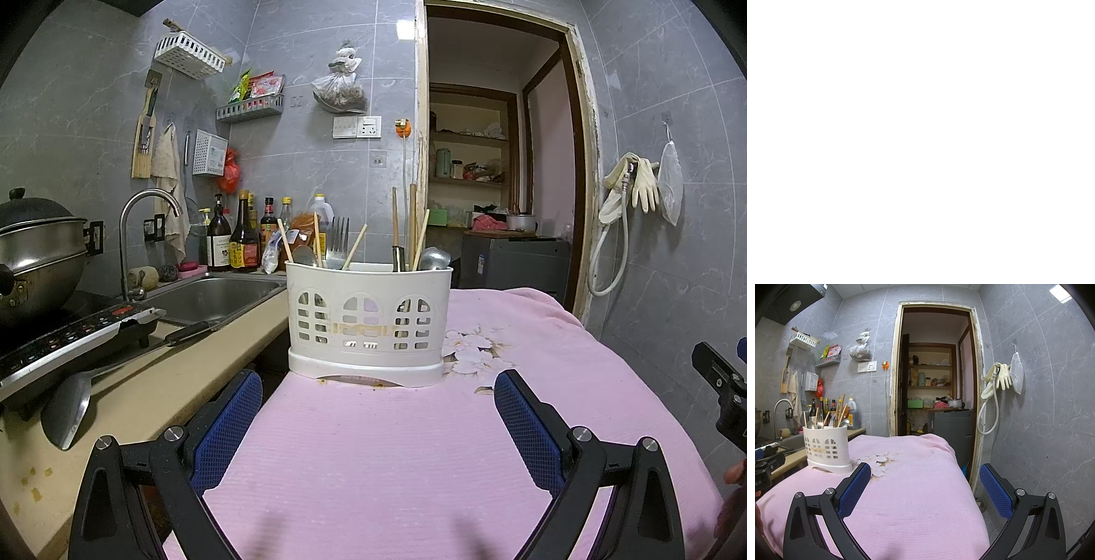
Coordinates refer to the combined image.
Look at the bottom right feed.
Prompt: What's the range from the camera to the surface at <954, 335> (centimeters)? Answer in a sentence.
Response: The camera sees the surface at <954, 335> at a depth of 198.3 centimeters.

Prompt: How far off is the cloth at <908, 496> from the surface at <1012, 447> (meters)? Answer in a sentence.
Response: Taking depth into account, the surface at <1012, 447> and the cloth at <908, 496> are 0.795 meters apart.

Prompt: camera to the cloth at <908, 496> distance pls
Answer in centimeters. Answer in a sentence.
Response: In camera coordinates, the cloth at <908, 496> has a depth of 24.0 centimeters.

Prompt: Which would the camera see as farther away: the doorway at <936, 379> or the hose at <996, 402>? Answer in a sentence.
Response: Of the pair the doorway at <936, 379> and the hose at <996, 402>, the one farther out is the doorway.

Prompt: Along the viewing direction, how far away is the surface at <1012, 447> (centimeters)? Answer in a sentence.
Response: The distance between the lens and the surface at <1012, 447> is 72.8 centimeters.

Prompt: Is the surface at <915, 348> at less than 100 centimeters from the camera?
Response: No.

